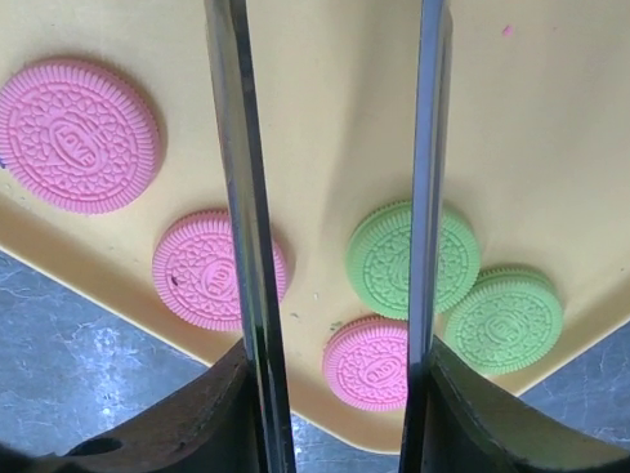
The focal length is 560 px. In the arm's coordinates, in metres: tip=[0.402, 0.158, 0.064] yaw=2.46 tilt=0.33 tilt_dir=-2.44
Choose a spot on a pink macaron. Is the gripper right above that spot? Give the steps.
Pink macaron: pixel (365, 365)
Going straight down, the gripper lands at: (332, 251)
Gap right in the picture: about 0.012 m
Gap up in the picture: about -0.048 m
Picture right, in the arm's axes = (cos(yaw), sin(yaw)) = (cos(2.46), sin(2.46)) = (-0.777, 0.630)
Picture up, in the arm's axes = (-sin(yaw), cos(yaw)) = (-0.630, -0.777)
Move = gap right * picture right + gap up * picture up = 0.012 * (-0.777, 0.630) + (-0.048) * (-0.630, -0.777) = (0.021, 0.045) m
New position = tip + move = (0.402, 0.158) + (0.021, 0.045) = (0.423, 0.203) m
Distance to move = sqrt(0.021^2 + 0.045^2) = 0.050 m
Lined up (within 0.02 m)? 0.050 >= 0.02, so no
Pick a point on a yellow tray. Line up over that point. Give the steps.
Yellow tray: pixel (603, 117)
Going straight down, the gripper lands at: (332, 251)
Gap right in the picture: about 0.083 m
Gap up in the picture: about 0.045 m
Picture right, in the arm's axes = (cos(yaw), sin(yaw)) = (cos(2.46), sin(2.46)) = (-0.777, 0.630)
Picture up, in the arm's axes = (-sin(yaw), cos(yaw)) = (-0.630, -0.777)
Move = gap right * picture right + gap up * picture up = 0.083 * (-0.777, 0.630) + 0.045 * (-0.630, -0.777) = (-0.093, 0.017) m
New position = tip + move = (0.402, 0.158) + (-0.093, 0.017) = (0.309, 0.175) m
Distance to move = sqrt((-0.093)^2 + 0.017^2) = 0.095 m
Lined up before moving (within 0.02 m)? 0.095 >= 0.02, so no
